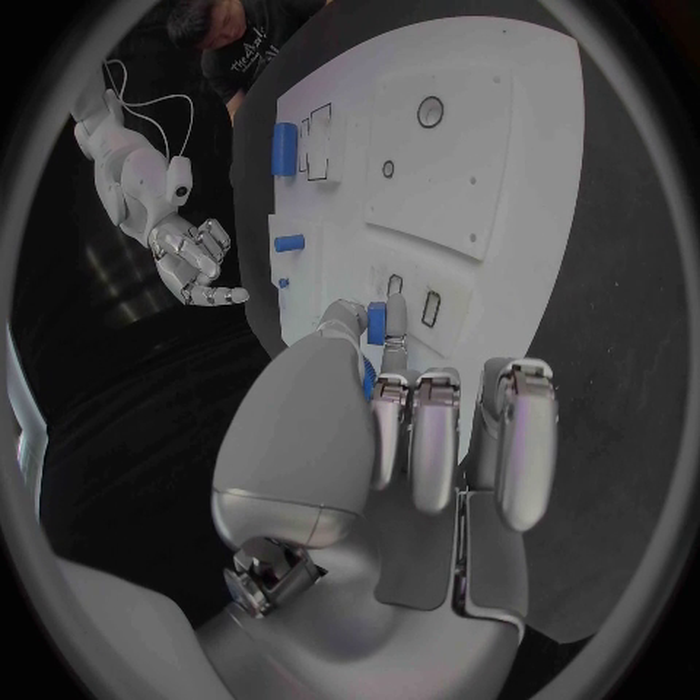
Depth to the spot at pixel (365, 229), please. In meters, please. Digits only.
0.188
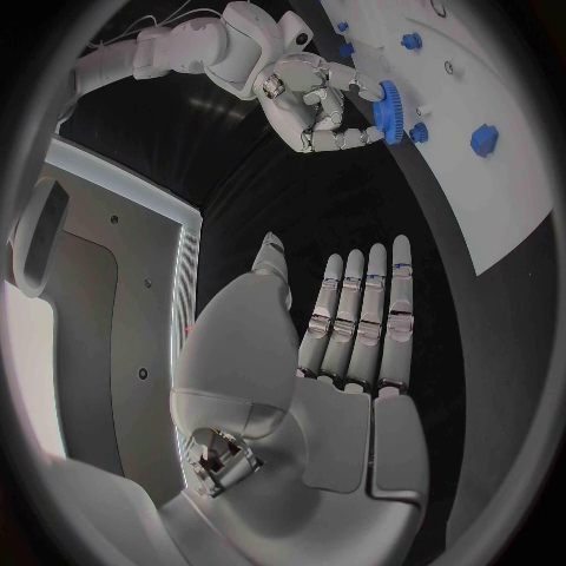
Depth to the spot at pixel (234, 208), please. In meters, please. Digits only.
1.236
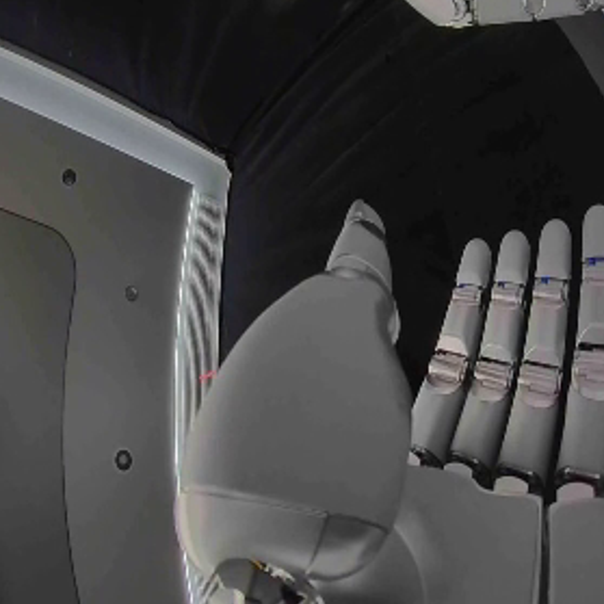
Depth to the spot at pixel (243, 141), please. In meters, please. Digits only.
1.887
